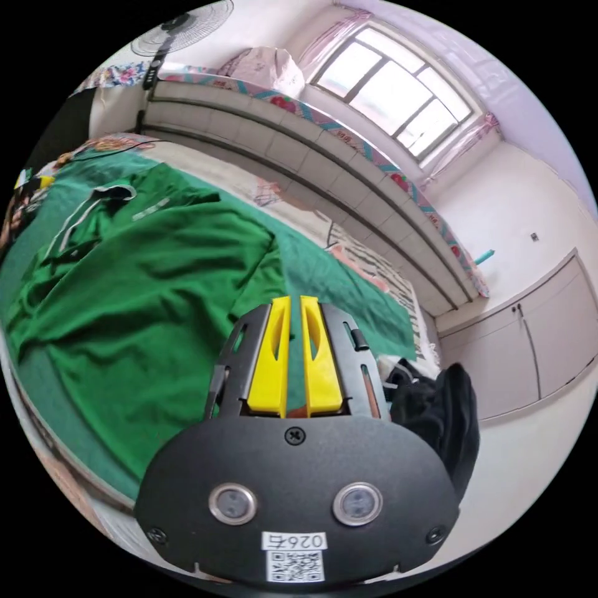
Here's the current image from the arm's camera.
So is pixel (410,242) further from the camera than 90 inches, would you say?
no
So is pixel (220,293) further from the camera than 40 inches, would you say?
no
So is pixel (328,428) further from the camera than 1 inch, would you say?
yes
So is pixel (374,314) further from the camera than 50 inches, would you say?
no
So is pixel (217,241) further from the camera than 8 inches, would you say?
yes
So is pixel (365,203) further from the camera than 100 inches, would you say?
no
